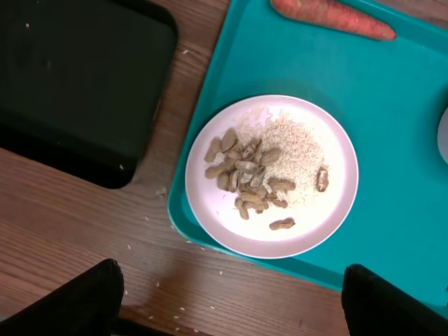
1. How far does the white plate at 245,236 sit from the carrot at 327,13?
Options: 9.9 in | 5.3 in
9.9 in
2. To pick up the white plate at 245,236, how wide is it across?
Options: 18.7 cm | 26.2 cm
18.7 cm
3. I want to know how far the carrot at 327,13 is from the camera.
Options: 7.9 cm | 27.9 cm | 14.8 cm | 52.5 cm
27.9 cm
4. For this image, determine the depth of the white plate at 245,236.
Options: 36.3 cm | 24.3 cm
36.3 cm
